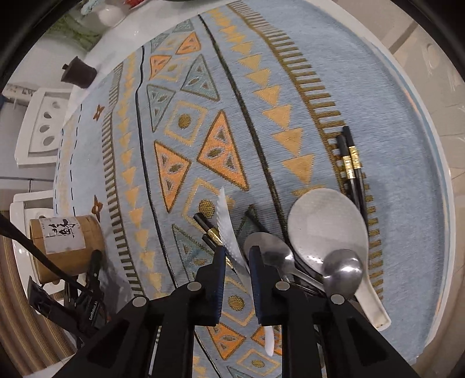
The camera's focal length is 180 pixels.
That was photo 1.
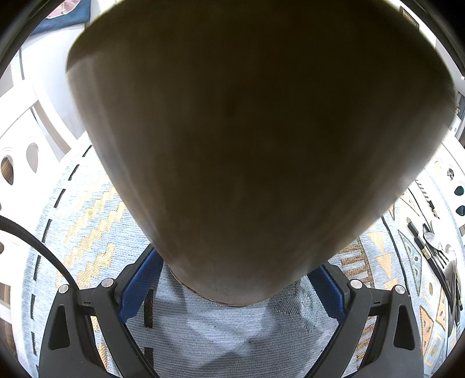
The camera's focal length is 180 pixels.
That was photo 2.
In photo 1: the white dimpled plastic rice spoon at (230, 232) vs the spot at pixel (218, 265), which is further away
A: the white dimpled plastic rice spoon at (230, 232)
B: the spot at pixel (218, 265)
A
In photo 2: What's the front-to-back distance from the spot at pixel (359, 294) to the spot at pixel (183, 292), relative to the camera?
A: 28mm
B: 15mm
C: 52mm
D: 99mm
C
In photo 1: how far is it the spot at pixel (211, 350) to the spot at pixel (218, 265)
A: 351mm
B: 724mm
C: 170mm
C
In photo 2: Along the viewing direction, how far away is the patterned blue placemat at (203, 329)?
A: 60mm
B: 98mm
B
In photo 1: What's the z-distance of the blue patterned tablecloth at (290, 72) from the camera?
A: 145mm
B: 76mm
A
